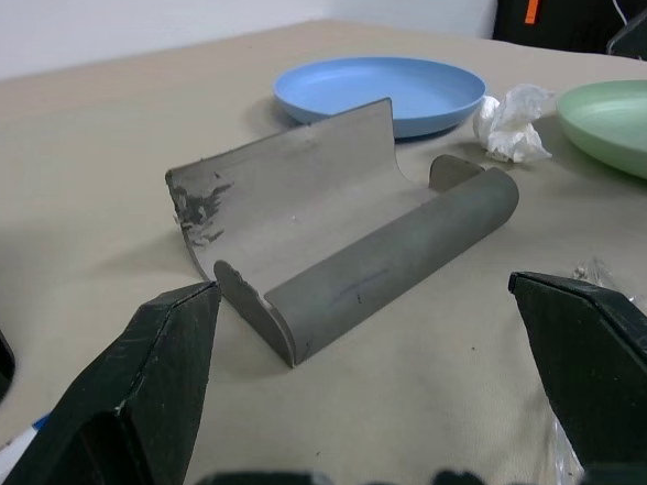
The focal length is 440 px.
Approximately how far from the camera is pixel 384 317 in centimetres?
19.2

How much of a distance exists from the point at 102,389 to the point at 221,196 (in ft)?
0.528

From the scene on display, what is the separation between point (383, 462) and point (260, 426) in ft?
0.140

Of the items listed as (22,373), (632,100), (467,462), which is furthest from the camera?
(632,100)

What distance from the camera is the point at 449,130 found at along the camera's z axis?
36.2 cm

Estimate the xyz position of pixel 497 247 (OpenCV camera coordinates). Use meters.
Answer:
(0.092, 0.003, 0.231)

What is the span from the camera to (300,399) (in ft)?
0.517

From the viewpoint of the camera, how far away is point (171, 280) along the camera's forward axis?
21.4 cm

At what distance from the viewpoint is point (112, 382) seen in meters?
0.062

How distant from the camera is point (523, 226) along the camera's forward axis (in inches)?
9.70

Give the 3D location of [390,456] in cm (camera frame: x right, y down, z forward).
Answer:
(2.1, 6.9, 13.9)

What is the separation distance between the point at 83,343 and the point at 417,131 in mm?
269

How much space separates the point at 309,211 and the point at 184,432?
18.0cm

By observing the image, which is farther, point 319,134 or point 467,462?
point 319,134

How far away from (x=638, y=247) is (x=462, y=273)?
3.81 inches

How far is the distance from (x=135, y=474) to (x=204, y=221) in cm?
15.9

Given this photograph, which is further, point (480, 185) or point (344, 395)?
point (480, 185)

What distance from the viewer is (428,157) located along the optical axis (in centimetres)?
32.1

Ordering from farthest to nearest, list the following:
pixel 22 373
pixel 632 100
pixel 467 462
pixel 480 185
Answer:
1. pixel 632 100
2. pixel 480 185
3. pixel 22 373
4. pixel 467 462

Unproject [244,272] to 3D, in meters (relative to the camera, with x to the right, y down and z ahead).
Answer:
(-0.039, 0.015, 0.215)

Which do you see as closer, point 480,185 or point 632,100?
point 480,185

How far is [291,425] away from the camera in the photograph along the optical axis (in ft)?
0.490

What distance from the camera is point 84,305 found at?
0.660 ft
